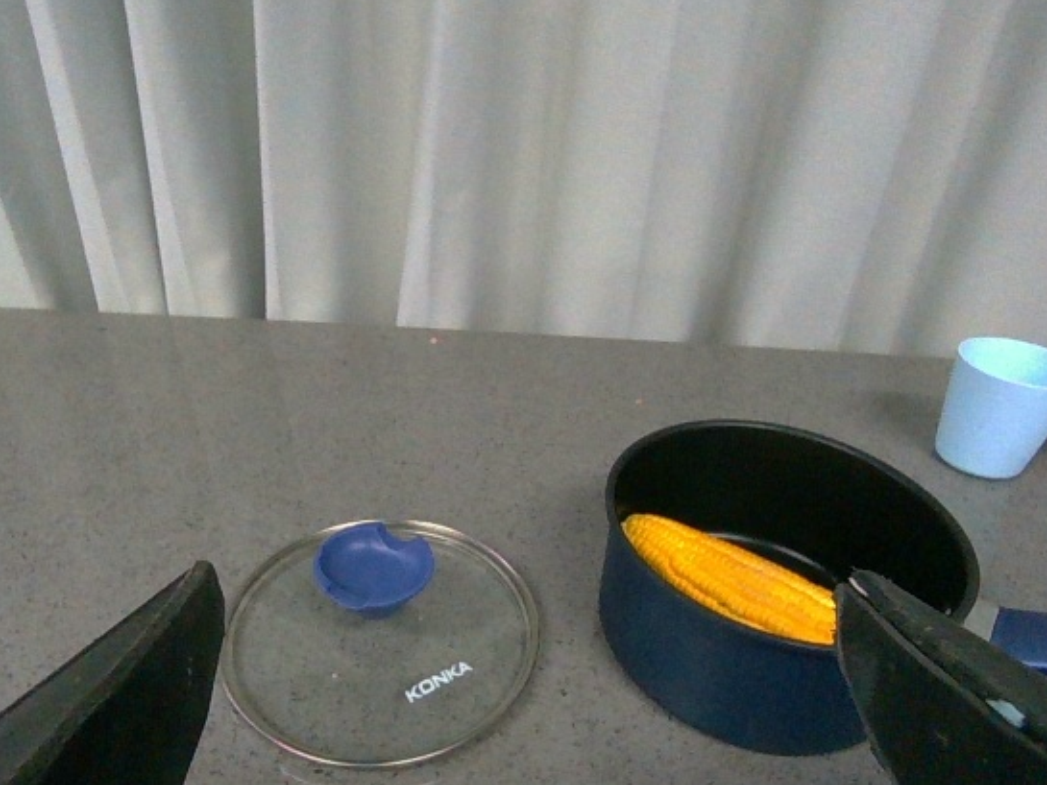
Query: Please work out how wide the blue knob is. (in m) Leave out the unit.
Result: 0.058
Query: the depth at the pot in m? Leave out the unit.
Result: 0.325
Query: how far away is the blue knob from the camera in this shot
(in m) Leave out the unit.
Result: 0.392
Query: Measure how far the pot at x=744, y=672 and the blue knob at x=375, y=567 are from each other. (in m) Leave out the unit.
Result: 0.180
